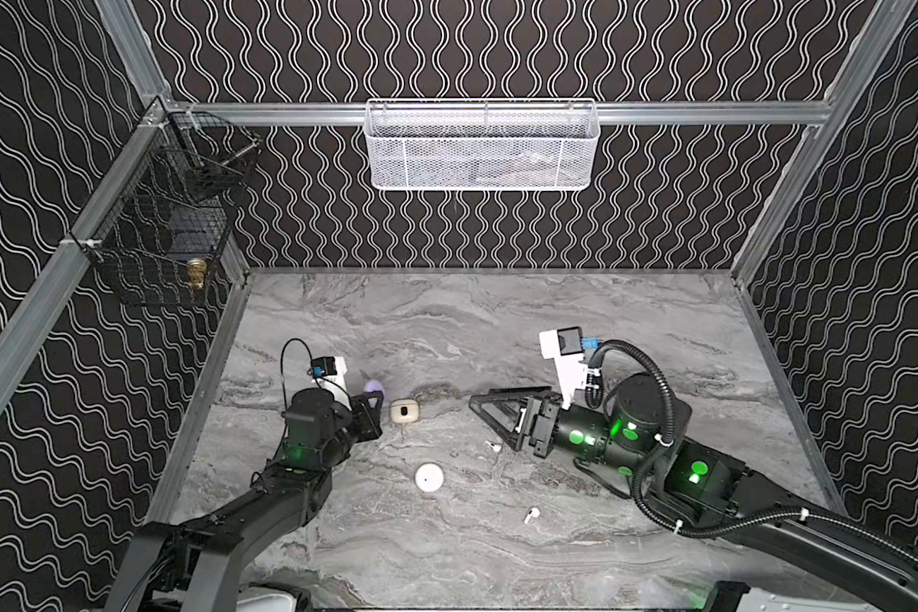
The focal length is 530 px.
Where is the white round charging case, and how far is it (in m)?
(428, 477), 0.901 m
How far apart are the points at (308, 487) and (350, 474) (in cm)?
28.4
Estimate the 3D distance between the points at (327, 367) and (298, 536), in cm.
29.4
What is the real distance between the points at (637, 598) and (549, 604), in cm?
13.4
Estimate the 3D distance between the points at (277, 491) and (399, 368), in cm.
47.1
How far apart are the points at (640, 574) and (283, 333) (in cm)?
81.8
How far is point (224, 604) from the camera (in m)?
0.443
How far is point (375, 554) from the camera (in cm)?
84.1
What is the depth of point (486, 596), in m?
0.803
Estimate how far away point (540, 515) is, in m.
0.875
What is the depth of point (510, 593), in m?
0.803
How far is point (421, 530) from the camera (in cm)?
86.5
